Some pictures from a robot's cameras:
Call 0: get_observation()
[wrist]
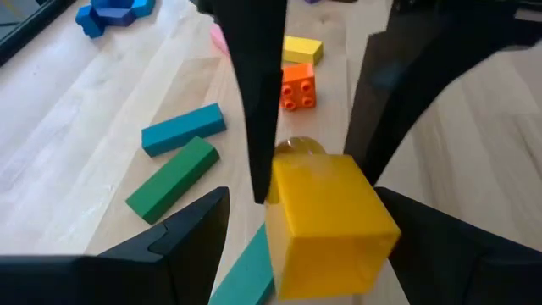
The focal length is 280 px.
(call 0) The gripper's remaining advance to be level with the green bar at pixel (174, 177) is 3.6 inches.
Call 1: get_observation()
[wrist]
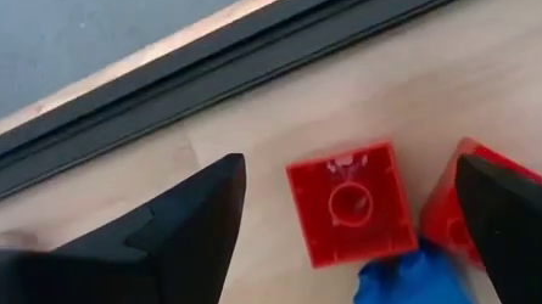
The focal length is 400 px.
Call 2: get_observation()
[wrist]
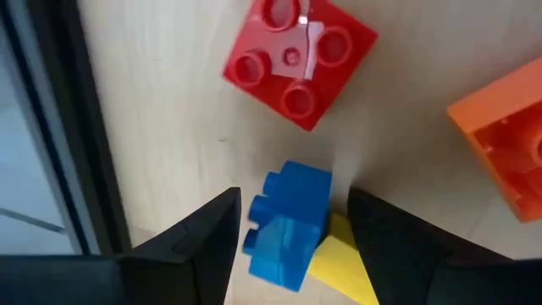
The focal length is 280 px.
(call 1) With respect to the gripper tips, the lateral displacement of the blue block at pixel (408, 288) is 0.6 inches to the right.
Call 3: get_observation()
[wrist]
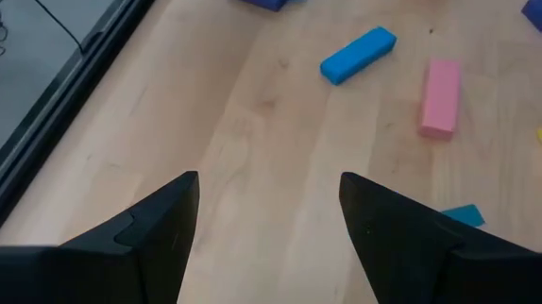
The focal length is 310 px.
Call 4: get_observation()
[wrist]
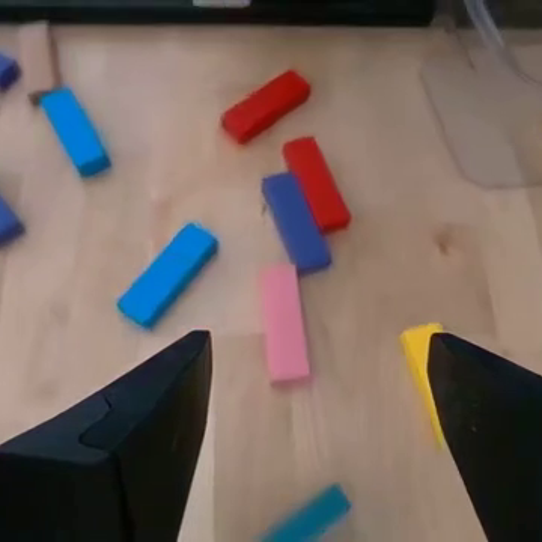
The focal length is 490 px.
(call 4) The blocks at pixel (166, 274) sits 8.6 inches from the gripper's fingertips.
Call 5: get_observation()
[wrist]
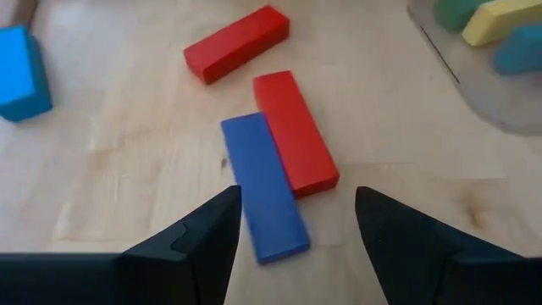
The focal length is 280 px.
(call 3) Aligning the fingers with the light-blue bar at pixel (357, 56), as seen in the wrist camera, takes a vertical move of 1.1 inches up.
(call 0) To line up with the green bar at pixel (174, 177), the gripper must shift left.
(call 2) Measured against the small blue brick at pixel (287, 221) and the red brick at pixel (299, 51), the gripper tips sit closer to the small blue brick.
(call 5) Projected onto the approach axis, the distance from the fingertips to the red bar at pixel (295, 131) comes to 1.8 inches.
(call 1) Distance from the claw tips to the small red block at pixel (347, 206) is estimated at 0.5 inches.
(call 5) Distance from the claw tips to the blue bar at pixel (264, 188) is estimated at 1.0 inches.
